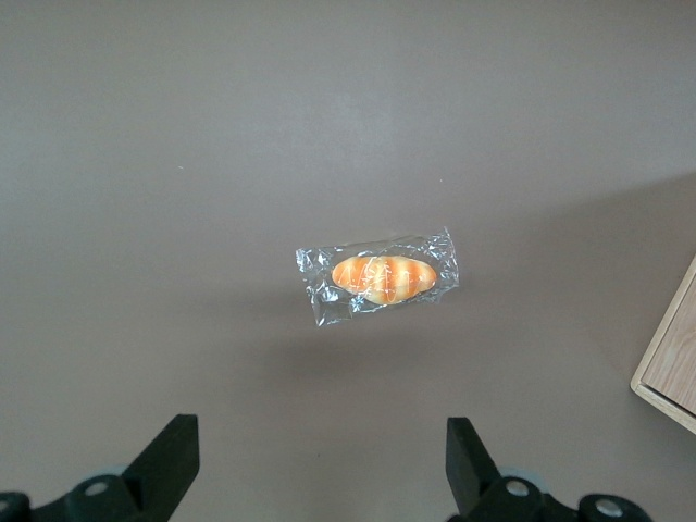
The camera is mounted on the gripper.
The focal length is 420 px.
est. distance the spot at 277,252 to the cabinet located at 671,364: 0.509m
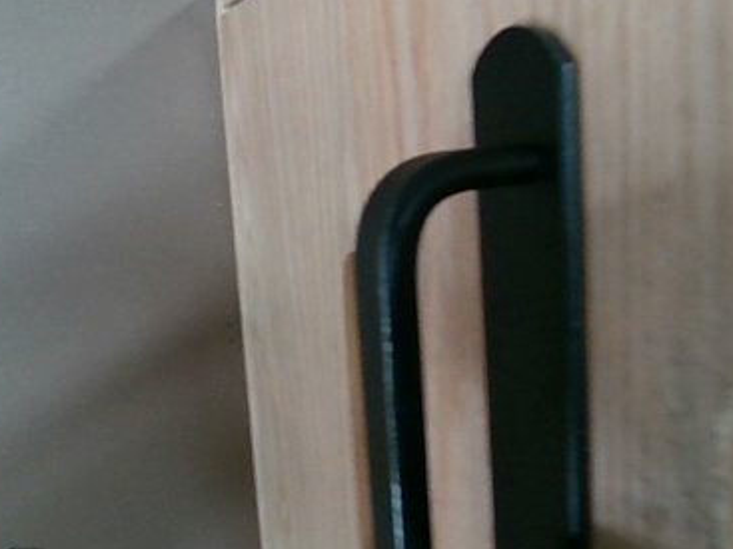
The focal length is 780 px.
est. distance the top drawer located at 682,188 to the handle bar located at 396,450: 0.062m
